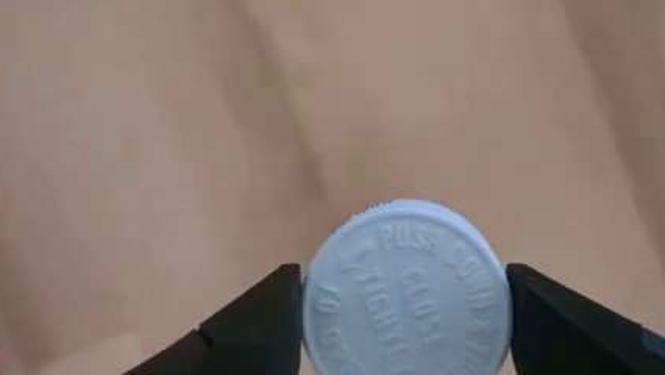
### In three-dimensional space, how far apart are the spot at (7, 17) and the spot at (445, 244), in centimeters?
~19.9 cm

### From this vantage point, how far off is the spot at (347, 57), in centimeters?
~19.7 cm

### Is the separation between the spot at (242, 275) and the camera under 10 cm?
no

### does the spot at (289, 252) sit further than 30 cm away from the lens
no

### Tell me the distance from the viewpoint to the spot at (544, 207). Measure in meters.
~0.194 m

